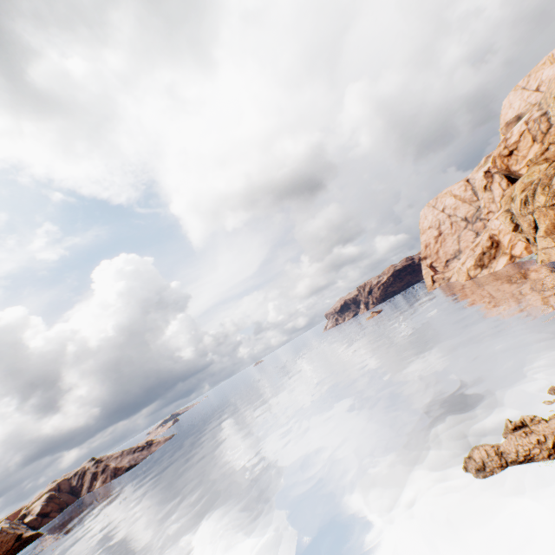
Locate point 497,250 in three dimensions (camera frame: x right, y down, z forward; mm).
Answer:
(53621, -6663, 67688)

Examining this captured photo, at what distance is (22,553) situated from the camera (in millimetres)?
68375

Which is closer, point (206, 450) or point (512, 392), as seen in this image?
point (512, 392)

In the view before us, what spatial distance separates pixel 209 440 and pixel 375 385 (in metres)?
50.4

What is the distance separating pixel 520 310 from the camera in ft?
115

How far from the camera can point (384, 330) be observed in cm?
7406

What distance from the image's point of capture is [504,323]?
34.0 meters

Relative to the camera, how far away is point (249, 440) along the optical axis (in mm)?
48719

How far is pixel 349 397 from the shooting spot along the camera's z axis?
40.2m

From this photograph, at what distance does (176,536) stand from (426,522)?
28.5 meters

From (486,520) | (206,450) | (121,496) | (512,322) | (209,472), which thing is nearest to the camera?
(486,520)

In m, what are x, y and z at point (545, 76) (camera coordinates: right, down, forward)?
(71.03, -53.13, 73.44)

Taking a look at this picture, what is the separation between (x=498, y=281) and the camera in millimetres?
54812

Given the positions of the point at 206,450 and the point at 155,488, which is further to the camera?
the point at 206,450

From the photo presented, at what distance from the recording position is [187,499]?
38.9m

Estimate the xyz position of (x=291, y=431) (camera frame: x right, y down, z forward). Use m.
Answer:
(2.11, 22.66, 40.84)

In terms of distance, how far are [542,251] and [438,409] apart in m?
43.7

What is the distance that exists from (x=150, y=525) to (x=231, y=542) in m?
22.3

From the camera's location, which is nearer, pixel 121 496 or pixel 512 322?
pixel 512 322

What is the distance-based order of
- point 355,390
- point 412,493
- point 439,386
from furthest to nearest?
point 355,390 → point 439,386 → point 412,493

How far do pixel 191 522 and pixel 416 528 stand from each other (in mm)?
27609

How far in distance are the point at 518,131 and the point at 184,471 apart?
339 feet

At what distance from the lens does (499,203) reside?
237 ft
